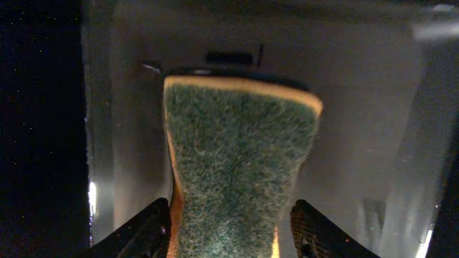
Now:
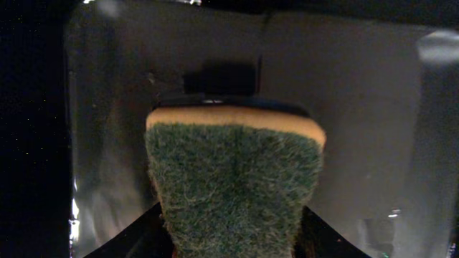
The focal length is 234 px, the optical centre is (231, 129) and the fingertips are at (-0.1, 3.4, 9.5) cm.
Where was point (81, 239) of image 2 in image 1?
[98, 210]
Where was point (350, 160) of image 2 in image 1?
[348, 135]
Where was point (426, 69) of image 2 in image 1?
[423, 48]
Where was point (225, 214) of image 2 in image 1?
[228, 172]
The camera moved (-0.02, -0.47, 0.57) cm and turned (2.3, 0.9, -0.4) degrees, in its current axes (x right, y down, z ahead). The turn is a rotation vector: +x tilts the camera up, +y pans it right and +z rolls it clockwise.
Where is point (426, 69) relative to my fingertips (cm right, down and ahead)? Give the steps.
Match in image 1: (423, 48)
Lens distortion: small
Corrected for the turn = (423, 48) rotated by (-2.3, -0.9, 0.4) degrees = (415, 61)
Parallax in x = 415 - 426 = -11 px
Pixels from centre = 415 - 231 = 184 px
Depth = (focal length * move right - pixels from centre * move ahead) / parallax = (234 * (-0.02) - 184 * 0.57) / (-11) = (-4.68 - 104.88) / (-11) = -109.56 / (-11) = 10.0 cm
Right of the camera ≈ 8.5 cm
Down from the camera ≈ -2.6 cm
Offset = (right, down, depth) - fingertips = (8.5, -2.6, 10.0) - (-0.1, 3.4, 9.5) = (8.6, -6.0, 0.5) cm
Between the fingers? no
